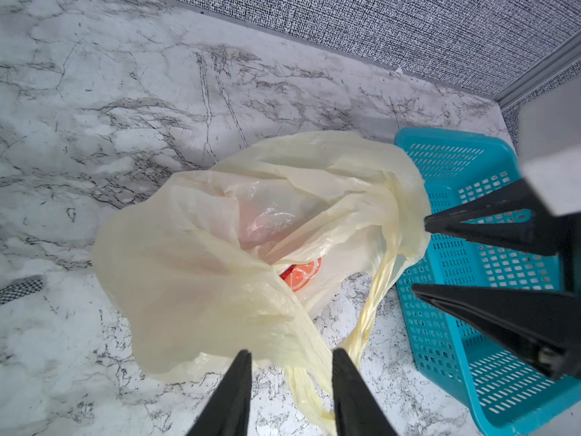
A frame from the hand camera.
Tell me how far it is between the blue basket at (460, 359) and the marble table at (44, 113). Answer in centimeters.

Close to 52.7 cm.

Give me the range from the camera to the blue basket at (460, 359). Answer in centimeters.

Close to 25.5 cm.

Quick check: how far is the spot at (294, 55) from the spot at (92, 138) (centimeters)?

Around 34.7 cm, point to point.

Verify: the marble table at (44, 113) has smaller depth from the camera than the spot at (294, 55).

yes

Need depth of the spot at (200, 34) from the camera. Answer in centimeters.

About 39.1 cm.

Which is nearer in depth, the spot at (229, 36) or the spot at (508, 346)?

The spot at (508, 346), it seems.

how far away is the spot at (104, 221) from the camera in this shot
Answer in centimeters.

About 26.9 cm from the camera.

